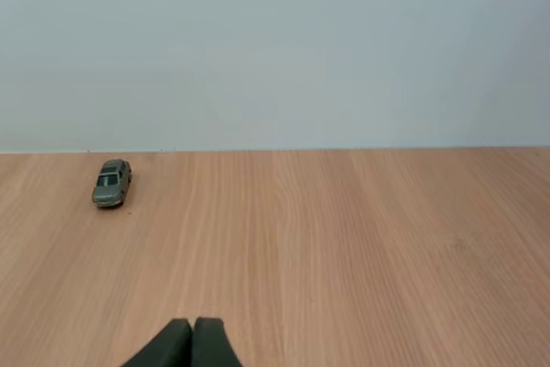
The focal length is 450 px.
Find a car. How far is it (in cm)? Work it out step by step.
Location: (116, 176)
Opposite edges: (97, 178), (127, 189)
Span in pixels = sqrt((127 - 97)**2 + (189 - 178)**2) = 32 px
Physical span ~ 2.8 cm
Depth = focal length * physical span / span in pixels = 450 * 2.8 / 32 = 39.4 cm
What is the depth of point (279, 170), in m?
0.45
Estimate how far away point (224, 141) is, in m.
0.49
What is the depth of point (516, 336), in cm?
27.2
